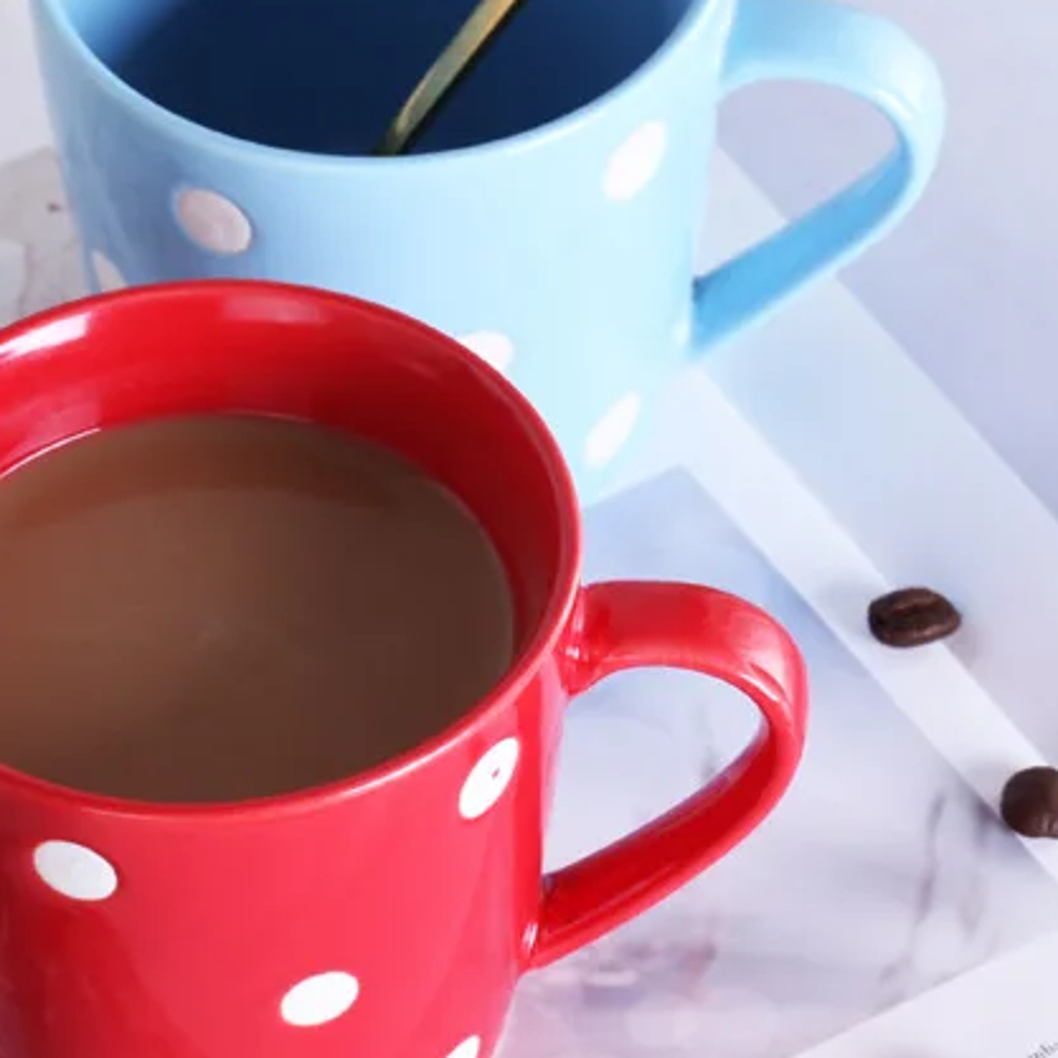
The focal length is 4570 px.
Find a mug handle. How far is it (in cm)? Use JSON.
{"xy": [709, 810], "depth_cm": 53.9}
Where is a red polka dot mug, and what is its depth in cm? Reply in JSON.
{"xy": [275, 896], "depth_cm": 48.8}
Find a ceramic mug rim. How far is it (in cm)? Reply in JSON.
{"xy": [194, 295], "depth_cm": 53.0}
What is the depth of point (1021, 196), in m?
0.65
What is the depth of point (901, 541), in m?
0.60
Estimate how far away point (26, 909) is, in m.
0.50
